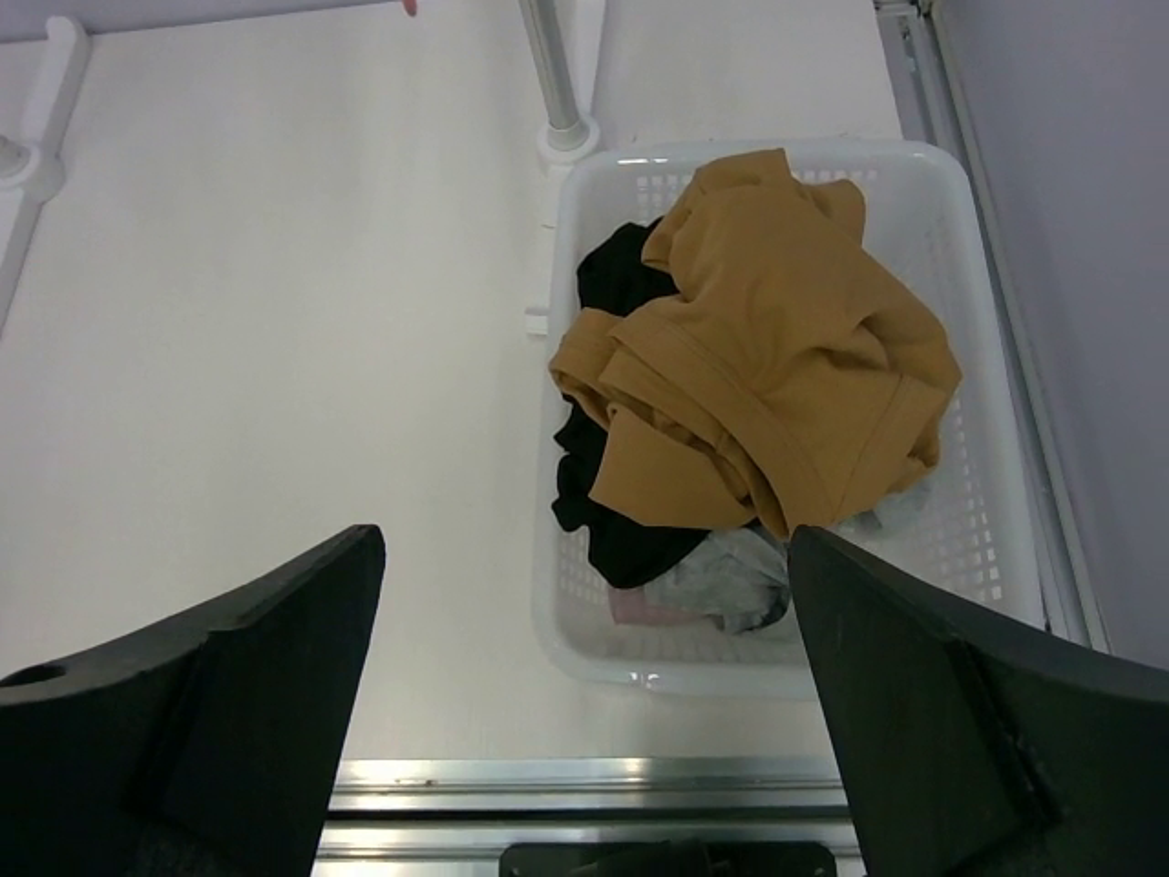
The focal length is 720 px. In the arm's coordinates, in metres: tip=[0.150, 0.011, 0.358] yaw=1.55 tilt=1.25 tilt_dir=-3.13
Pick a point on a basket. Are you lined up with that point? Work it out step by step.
Basket: pixel (576, 543)
Spot straight below the gripper: (642, 654)
Offset right in the image: about -0.038 m
Offset up in the image: about 0.066 m
Image right, in the arm's axes = (cos(yaw), sin(yaw)) = (cos(1.55), sin(1.55)) = (0.021, 1.000)
Image up, in the arm's axes = (-sin(yaw), cos(yaw)) = (-1.000, 0.021)
Move = offset right * image right + offset up * image up = -0.038 * (0.021, 1.000) + 0.066 * (-1.000, 0.021) = (-0.067, -0.037) m
New position = tip + move = (0.150, 0.011) + (-0.067, -0.037) = (0.083, -0.026) m
Length of the move = sqrt((-0.067)^2 + (-0.037)^2) = 0.077 m
Lined up (within 0.02 m)? 0.077 >= 0.02, so no
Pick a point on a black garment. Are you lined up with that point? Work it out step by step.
Black garment: pixel (643, 552)
Spot straight below the gripper: (642, 654)
Offset right in the image: about 0.003 m
Offset up in the image: about 0.053 m
Image right, in the arm's axes = (cos(yaw), sin(yaw)) = (cos(1.55), sin(1.55)) = (0.021, 1.000)
Image up, in the arm's axes = (-sin(yaw), cos(yaw)) = (-1.000, 0.021)
Move = offset right * image right + offset up * image up = 0.003 * (0.021, 1.000) + 0.053 * (-1.000, 0.021) = (-0.053, 0.004) m
New position = tip + move = (0.150, 0.011) + (-0.053, 0.004) = (0.097, 0.015) m
Length of the move = sqrt((-0.053)^2 + 0.004^2) = 0.053 m
Lined up (within 0.02 m)? 0.053 >= 0.02, so no
